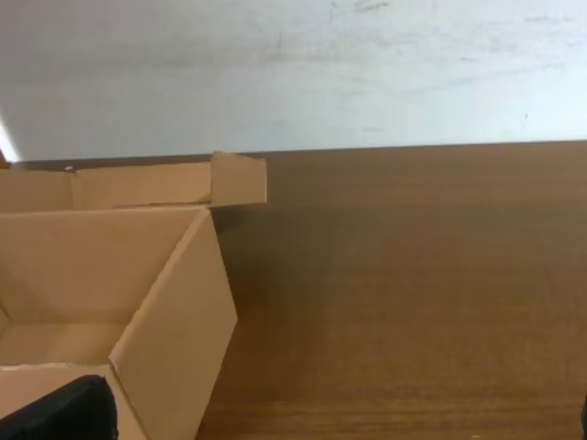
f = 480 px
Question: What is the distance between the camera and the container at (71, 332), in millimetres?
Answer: 392

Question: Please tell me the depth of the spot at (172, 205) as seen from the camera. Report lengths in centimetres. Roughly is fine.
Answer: 48

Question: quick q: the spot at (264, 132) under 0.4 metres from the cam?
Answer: no

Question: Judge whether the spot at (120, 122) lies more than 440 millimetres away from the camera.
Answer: yes

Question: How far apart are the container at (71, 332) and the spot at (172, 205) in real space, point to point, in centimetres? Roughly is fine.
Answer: 14

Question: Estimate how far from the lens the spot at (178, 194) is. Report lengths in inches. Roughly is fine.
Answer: 19

